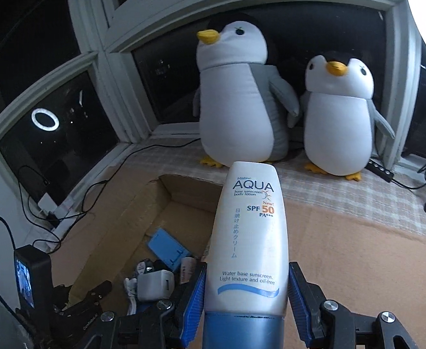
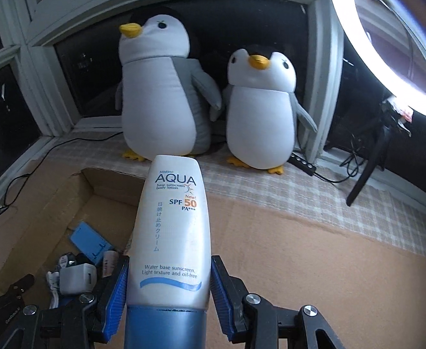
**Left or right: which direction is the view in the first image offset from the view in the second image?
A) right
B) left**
B

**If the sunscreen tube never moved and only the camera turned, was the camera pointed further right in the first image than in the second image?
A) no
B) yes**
A

